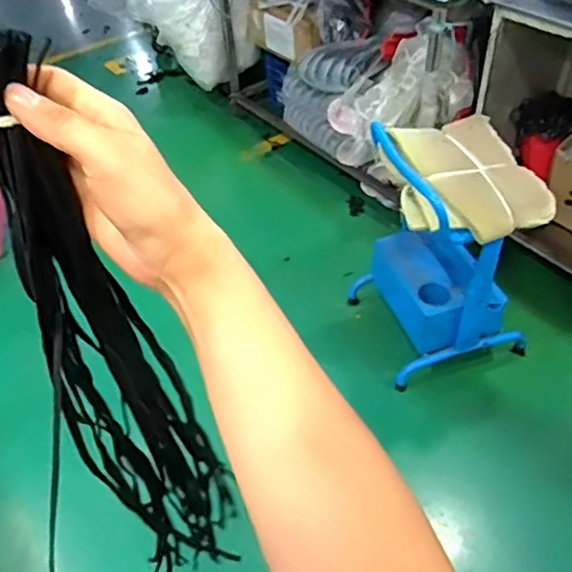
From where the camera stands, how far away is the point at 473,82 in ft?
5.826

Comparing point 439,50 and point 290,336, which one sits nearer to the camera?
point 290,336

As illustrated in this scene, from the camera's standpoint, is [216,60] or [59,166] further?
[216,60]

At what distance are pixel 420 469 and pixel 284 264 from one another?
2.683 feet

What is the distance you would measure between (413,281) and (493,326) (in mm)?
246

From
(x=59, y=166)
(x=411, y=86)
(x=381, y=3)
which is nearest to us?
(x=59, y=166)

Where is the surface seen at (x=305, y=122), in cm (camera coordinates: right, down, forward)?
(8.0, -66.9, 242.3)

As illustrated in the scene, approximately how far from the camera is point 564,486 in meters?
1.494

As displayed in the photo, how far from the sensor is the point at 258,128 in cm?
265.6

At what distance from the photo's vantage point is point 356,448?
262 mm

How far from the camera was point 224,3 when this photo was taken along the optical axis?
2498 millimetres

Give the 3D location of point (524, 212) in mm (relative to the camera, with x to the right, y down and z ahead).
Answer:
(544, -169, 1360)

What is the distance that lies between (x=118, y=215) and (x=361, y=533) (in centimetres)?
17.8

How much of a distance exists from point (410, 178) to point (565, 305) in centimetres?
76.2

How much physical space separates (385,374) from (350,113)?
3.471ft

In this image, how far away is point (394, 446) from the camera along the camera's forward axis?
1524 mm

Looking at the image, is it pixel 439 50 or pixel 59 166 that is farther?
pixel 439 50

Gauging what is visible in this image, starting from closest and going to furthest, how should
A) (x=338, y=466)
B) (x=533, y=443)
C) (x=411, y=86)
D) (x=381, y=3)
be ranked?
(x=338, y=466) → (x=533, y=443) → (x=411, y=86) → (x=381, y=3)

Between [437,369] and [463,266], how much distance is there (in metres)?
0.367

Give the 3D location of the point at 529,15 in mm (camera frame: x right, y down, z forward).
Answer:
(659, -731, 1602)

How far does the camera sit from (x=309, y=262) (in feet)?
6.770

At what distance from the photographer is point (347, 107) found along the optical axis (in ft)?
7.351

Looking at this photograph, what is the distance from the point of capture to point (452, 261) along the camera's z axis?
1.549 metres
